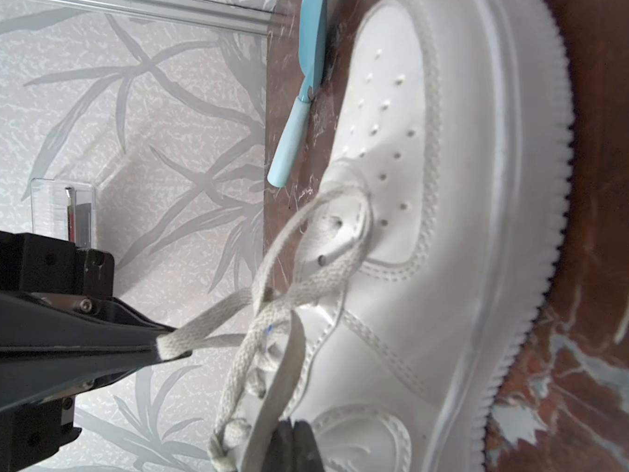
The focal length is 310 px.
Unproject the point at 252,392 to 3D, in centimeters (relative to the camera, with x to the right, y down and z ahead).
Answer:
(-2.3, 5.4, 11.2)

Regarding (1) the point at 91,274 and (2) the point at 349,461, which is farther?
(1) the point at 91,274

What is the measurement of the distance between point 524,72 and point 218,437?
152 mm

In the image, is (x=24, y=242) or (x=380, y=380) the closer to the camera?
(x=380, y=380)

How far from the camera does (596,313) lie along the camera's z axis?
0.098 metres

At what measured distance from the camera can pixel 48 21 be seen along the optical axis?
21.14 inches

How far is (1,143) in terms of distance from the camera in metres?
0.531

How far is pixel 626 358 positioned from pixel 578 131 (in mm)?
62

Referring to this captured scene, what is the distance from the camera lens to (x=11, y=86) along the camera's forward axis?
1.735 feet

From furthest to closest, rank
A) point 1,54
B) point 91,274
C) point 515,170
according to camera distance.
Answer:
point 1,54, point 91,274, point 515,170

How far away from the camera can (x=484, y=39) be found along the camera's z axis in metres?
0.098

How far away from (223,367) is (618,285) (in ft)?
2.392

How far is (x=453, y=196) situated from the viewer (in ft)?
0.308

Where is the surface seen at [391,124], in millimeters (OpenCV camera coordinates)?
(22, -31, 98)

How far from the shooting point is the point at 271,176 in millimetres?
393

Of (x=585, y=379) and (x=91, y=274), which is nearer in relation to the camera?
(x=585, y=379)

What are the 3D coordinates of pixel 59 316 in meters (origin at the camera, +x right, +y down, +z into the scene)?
(-0.102, 0.030, 0.115)

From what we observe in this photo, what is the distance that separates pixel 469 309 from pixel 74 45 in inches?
29.42

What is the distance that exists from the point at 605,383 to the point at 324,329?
0.080 meters

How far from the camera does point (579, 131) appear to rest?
0.104 meters

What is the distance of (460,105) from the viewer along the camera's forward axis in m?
0.095

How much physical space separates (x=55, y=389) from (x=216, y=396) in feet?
2.219

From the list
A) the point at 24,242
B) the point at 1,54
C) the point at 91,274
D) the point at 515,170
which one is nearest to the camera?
the point at 515,170
